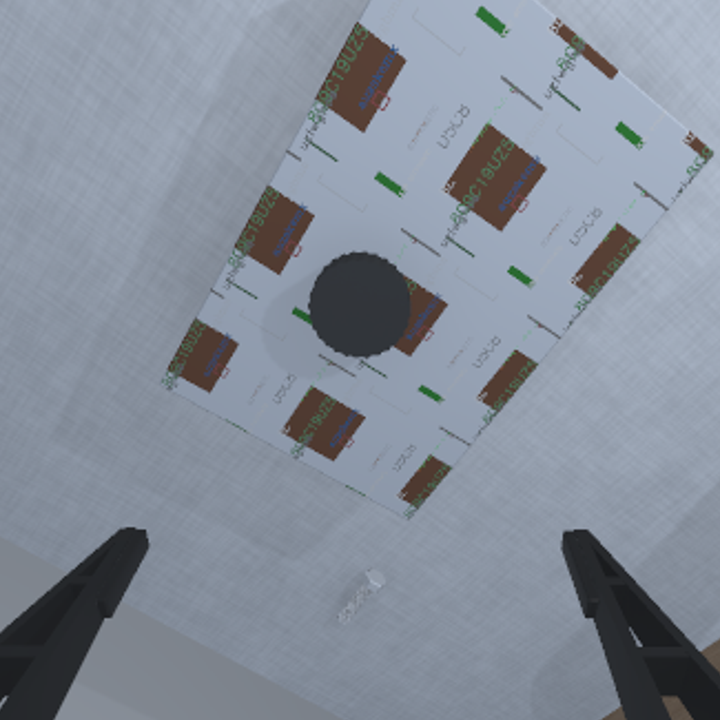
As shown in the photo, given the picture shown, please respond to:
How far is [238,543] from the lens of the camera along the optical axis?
0.374 m

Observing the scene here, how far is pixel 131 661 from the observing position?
2.031 feet

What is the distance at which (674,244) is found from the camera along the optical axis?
0.290m

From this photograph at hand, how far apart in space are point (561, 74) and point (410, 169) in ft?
0.201

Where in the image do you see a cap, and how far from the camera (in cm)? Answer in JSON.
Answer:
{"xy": [360, 304], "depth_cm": 24.7}

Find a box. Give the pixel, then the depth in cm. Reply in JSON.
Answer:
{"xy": [453, 198], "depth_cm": 24.2}

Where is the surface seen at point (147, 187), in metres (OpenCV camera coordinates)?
(-0.094, -0.077, 0.298)

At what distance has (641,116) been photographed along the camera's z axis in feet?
0.743

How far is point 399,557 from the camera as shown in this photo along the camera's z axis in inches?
14.61

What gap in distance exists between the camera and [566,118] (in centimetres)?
22.9

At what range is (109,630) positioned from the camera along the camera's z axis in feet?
2.070

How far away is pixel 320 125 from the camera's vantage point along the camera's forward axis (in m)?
0.236

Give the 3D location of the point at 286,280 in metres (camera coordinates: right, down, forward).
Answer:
(-0.028, -0.031, 0.259)
